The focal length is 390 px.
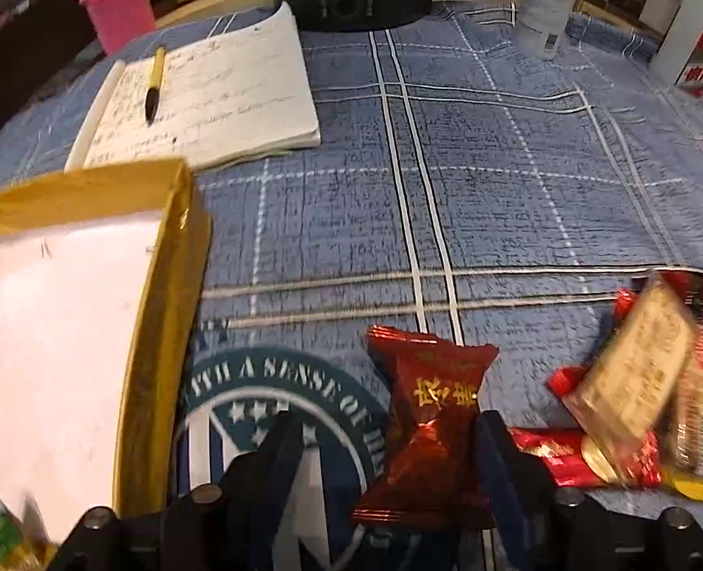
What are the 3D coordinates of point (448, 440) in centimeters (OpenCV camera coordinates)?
(2.8, 4.6, 10.7)

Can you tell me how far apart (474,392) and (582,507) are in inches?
2.35

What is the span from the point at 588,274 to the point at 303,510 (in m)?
0.169

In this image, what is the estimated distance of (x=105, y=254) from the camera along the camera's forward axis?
0.180 metres

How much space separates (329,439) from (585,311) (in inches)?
5.10

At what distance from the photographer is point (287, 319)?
0.162m

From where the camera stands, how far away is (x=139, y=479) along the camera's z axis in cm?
10.4

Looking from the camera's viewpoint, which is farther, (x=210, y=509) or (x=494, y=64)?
(x=494, y=64)

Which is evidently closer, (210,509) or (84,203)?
(210,509)

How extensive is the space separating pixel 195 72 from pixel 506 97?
0.234 meters

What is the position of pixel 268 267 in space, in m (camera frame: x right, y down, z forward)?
(-0.037, -0.009, 0.175)

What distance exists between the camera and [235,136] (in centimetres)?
21.0

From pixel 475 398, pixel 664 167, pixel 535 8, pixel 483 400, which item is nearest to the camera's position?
pixel 475 398

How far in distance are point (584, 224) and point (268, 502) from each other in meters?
0.200

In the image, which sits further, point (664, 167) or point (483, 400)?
point (664, 167)

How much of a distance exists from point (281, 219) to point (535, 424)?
14.8 cm

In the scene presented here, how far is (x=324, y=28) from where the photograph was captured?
0.290 meters

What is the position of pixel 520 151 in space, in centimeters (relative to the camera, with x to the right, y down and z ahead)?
(10.0, -8.3, 21.2)

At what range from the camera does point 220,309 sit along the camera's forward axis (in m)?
0.165

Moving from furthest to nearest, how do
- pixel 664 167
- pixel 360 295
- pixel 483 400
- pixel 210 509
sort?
pixel 664 167 > pixel 360 295 > pixel 483 400 > pixel 210 509

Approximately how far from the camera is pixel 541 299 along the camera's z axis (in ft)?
0.539

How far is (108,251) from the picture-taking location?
180mm

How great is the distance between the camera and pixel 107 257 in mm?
178
